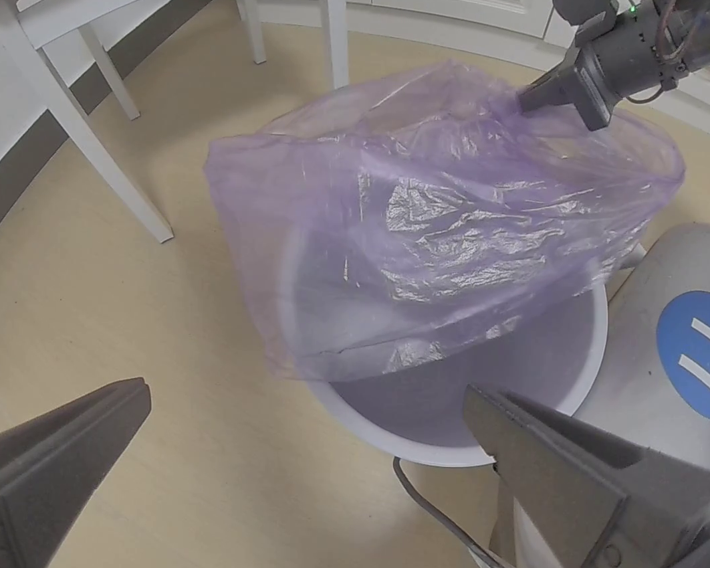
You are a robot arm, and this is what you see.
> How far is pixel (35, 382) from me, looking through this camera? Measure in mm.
408 mm.
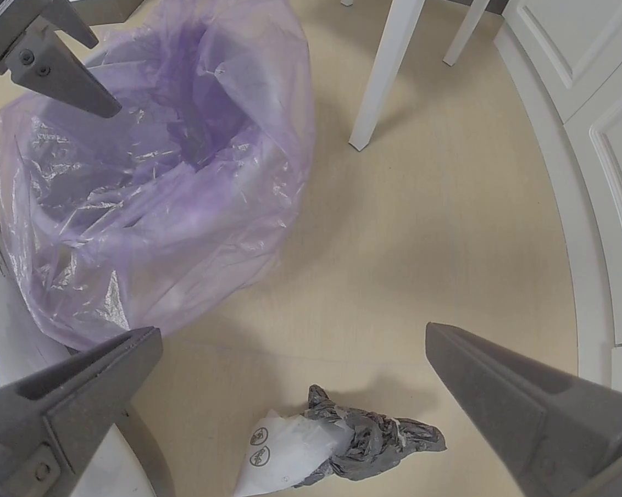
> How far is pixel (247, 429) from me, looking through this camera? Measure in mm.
330 mm.
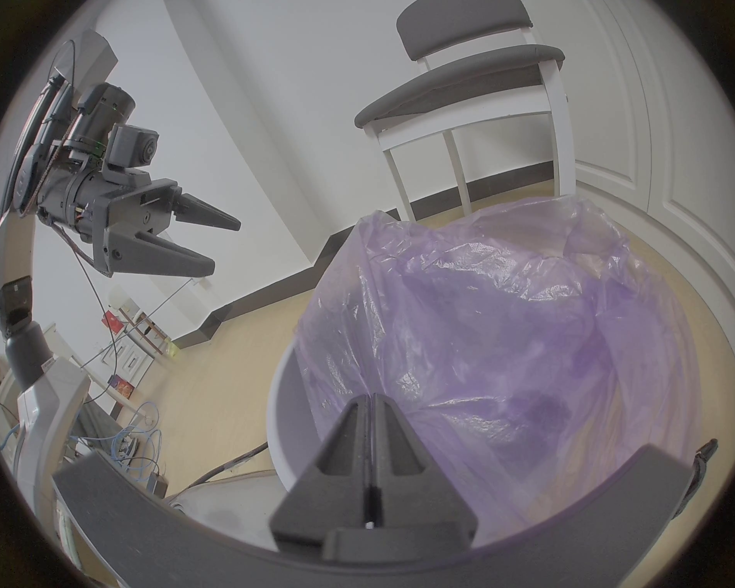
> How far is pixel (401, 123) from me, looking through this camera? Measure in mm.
296 mm.
